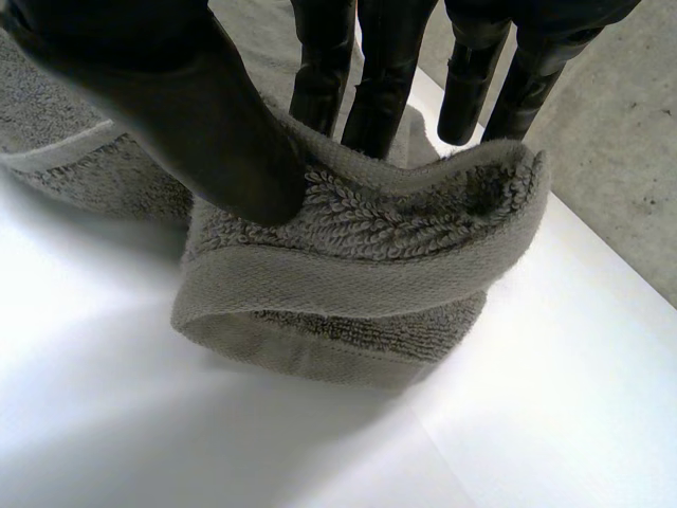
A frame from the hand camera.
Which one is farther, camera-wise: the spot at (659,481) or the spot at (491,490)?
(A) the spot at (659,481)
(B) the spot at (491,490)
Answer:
A
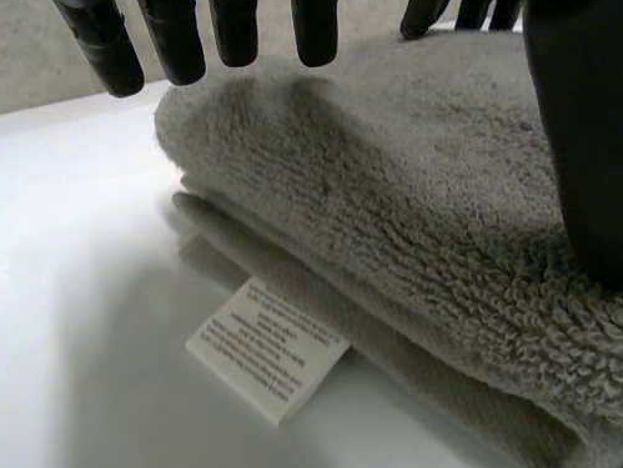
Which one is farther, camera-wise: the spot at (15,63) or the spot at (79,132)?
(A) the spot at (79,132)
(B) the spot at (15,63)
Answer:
B
